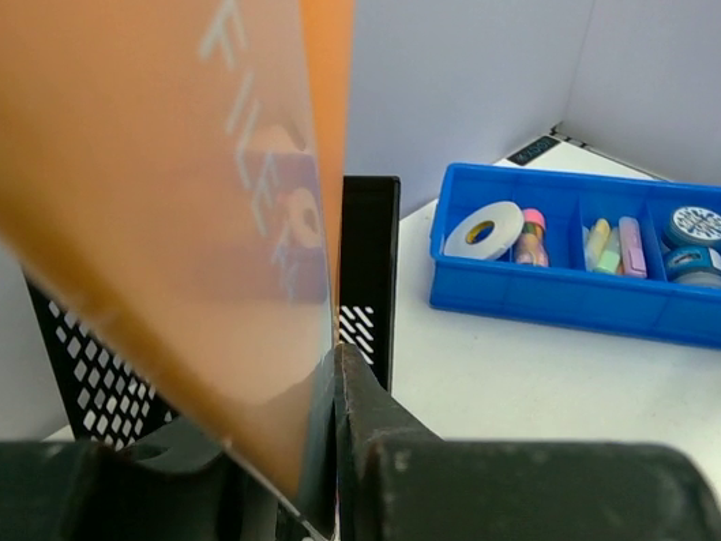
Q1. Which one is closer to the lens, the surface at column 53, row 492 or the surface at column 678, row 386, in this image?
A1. surface at column 53, row 492

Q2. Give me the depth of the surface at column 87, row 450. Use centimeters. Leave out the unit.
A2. 3.4

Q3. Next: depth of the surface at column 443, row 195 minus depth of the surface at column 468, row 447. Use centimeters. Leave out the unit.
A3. 64.8

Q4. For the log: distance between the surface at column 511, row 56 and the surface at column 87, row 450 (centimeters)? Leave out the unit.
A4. 83.9

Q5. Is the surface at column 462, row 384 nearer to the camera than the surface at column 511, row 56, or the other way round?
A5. surface at column 462, row 384

